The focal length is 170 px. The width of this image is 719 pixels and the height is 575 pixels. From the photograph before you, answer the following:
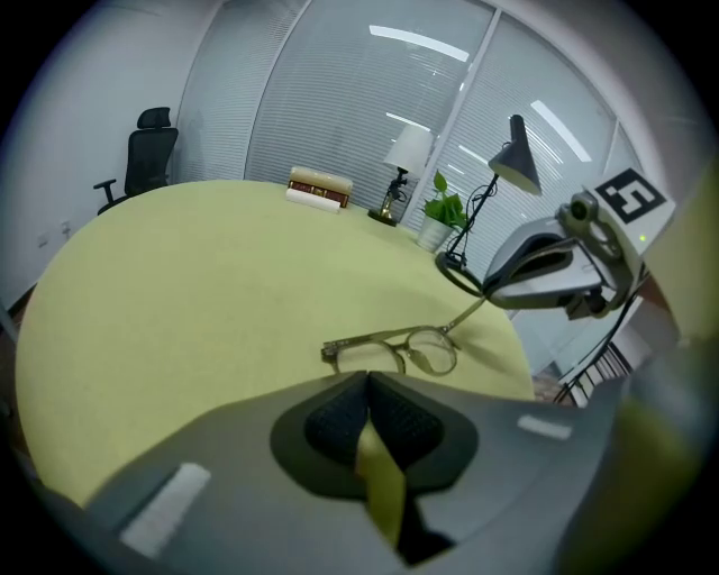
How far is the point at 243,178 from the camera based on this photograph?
0.896m

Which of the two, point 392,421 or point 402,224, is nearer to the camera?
point 392,421

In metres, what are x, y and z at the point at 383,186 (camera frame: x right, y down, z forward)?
(0.109, -0.529, 0.827)

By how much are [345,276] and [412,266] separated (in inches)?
7.22

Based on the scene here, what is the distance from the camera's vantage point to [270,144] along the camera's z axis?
775mm

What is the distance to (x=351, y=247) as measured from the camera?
0.310 metres

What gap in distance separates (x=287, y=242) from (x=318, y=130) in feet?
3.020

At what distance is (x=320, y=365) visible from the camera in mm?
117

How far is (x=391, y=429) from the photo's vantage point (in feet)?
0.248

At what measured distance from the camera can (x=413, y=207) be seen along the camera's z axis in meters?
0.851

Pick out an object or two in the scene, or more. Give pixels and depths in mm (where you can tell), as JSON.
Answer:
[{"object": "glasses", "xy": [393, 348]}, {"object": "office chair", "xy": [140, 146]}, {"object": "small shaded lamp", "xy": [404, 153], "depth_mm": 498}, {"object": "plant", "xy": [447, 208], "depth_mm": 443}]

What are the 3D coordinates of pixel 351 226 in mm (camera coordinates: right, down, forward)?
(-32, -157, 431)

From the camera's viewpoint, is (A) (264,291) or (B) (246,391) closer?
(B) (246,391)

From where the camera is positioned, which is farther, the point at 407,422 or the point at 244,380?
the point at 244,380

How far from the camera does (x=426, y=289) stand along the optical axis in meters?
0.286

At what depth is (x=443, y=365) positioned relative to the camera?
156mm

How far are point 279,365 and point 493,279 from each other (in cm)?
18.9

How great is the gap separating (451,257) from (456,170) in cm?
61.1
